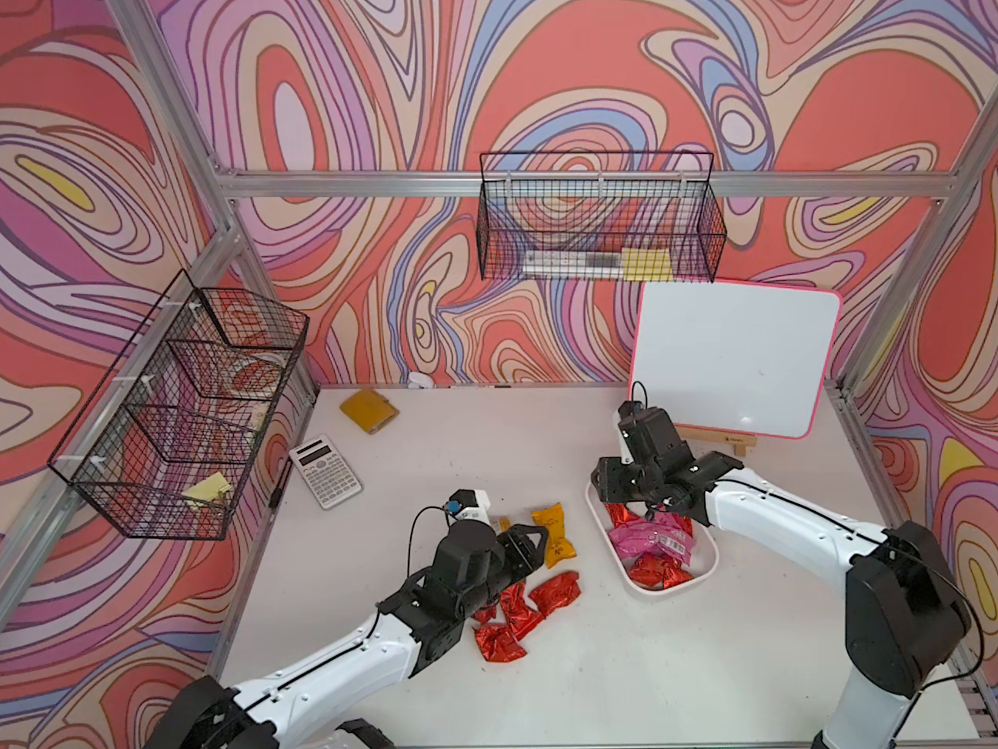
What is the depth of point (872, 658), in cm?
49.5
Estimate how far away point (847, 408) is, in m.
1.231
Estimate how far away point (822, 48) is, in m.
0.797
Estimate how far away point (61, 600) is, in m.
0.646
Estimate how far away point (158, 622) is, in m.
0.798
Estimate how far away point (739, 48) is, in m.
0.798
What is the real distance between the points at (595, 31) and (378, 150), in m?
0.370
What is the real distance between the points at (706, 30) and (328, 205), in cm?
64.2
